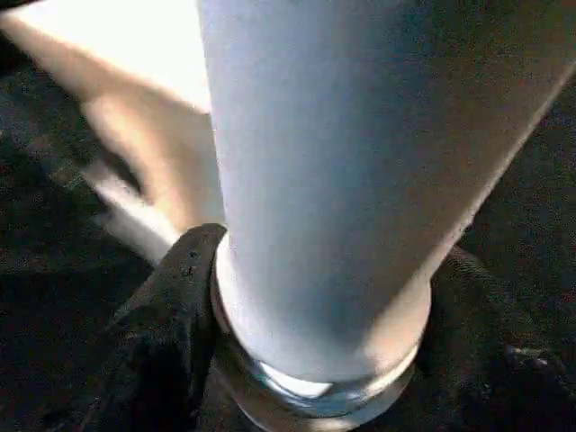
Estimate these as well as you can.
what's the real distance the point at (281, 417) to the point at (256, 398)
In mm, please. Reply in plain English. It's about 7 mm.
I'd like the distance from the camera to the point at (256, 398). In mm, please. Reply in plain English. 88 mm or so.
What's the camera depth reading for the point at (281, 417)? In mm, please. Reply in plain English. Depth: 86 mm.
